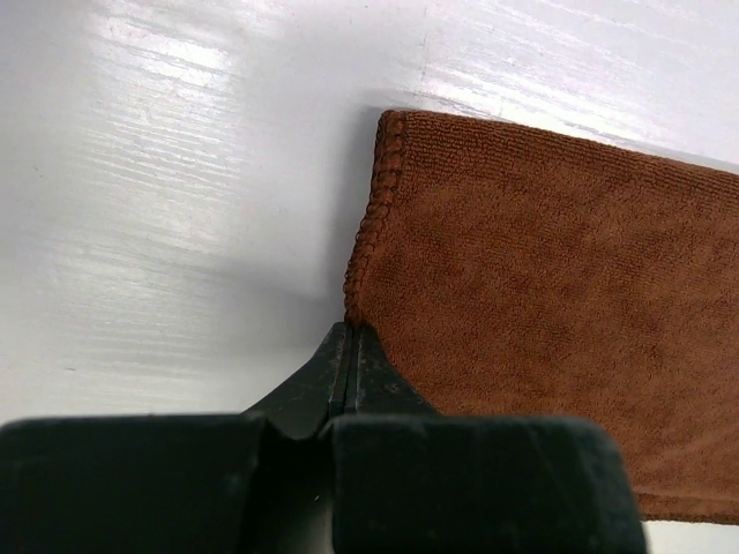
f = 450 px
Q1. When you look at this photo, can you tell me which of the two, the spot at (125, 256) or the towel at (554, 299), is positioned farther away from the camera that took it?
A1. the towel at (554, 299)

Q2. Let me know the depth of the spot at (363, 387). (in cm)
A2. 9.1 cm

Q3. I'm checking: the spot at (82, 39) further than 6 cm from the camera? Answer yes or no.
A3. yes

